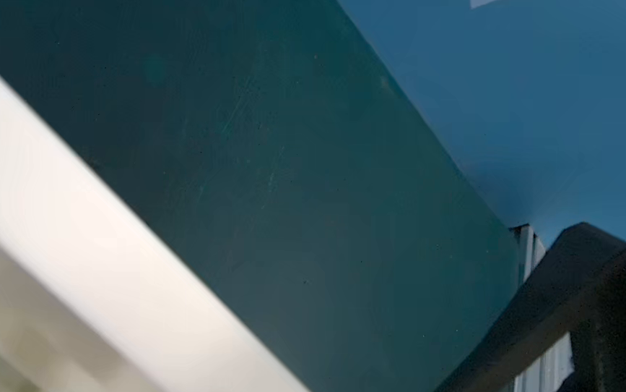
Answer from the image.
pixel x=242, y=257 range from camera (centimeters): 27.2
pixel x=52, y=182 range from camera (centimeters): 5.8
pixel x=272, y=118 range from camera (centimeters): 32.4
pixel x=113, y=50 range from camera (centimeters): 25.1
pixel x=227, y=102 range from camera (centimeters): 29.9
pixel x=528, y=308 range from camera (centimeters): 14.5
